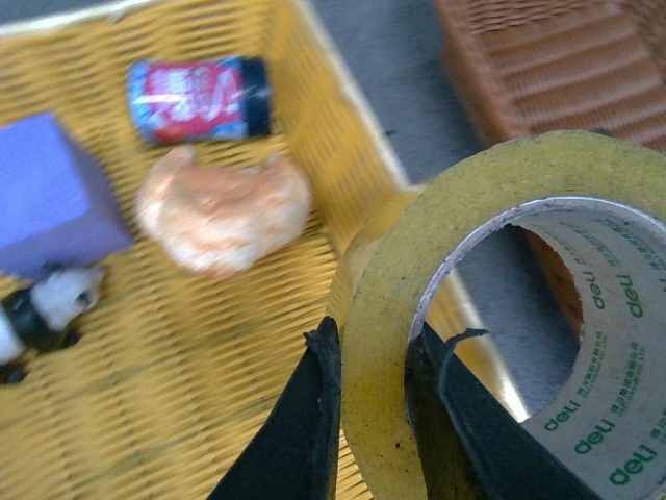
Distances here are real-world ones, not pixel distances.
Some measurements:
What distance is there between pixel x=179, y=355 and pixel x=188, y=51? Tell me briefly. Answer: Just about 188 mm.
how far away is pixel x=573, y=173 from the camera in this shot
Tell me briefly. Answer: 93 mm from the camera.
In the actual world, pixel x=110, y=69 is how far from pixel x=207, y=109? Answer in a sentence. Answer: They're about 71 mm apart.
